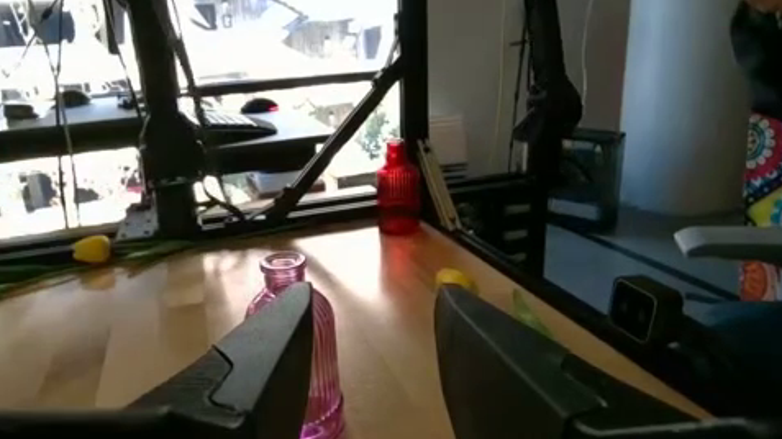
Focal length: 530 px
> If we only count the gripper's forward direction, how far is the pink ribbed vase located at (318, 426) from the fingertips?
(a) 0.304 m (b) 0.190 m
(b)
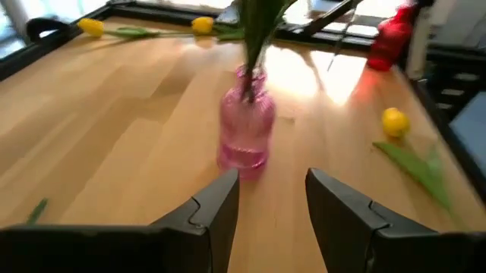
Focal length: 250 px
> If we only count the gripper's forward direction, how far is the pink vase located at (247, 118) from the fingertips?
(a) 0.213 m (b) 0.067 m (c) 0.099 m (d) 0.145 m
(d)
